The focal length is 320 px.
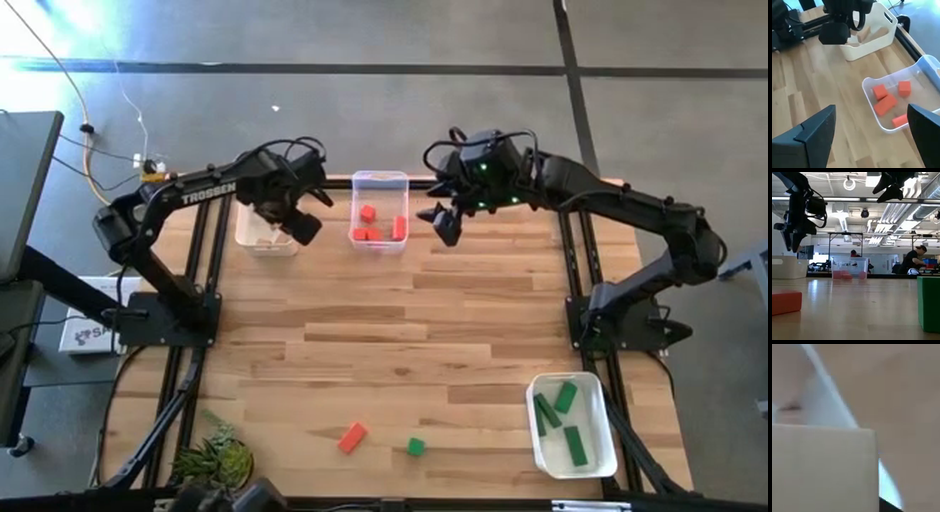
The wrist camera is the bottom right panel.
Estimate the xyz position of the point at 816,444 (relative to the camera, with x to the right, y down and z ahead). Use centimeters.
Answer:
(-1.0, 0.4, 8.1)

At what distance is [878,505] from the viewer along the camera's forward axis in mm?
84

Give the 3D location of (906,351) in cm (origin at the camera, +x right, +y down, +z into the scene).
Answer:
(2.7, -4.4, 19.9)

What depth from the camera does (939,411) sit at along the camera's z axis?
0.208 meters

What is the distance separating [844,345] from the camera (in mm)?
196

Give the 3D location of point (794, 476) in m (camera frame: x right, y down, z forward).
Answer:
(-0.015, 0.012, 0.078)

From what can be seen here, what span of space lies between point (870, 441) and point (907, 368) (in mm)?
124

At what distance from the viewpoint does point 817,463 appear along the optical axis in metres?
0.080

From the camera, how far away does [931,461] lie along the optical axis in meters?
0.214

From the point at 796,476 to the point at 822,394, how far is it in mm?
126

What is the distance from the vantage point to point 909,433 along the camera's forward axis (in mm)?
209

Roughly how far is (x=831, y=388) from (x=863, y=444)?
11.9 centimetres

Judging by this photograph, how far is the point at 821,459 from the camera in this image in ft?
0.264

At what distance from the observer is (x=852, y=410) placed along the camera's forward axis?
0.204 meters

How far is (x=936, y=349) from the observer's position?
20.0cm
